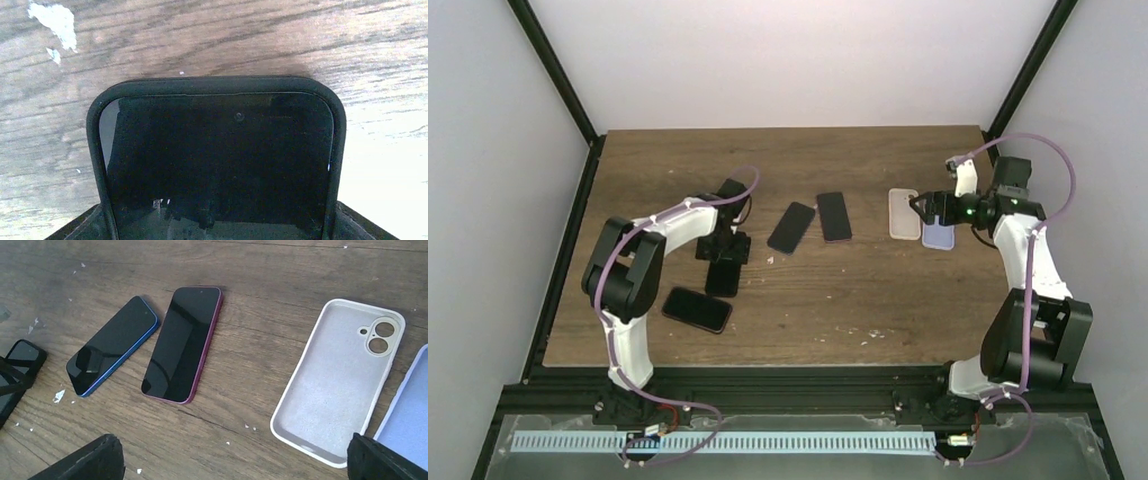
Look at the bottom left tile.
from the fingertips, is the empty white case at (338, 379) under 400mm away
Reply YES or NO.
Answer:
YES
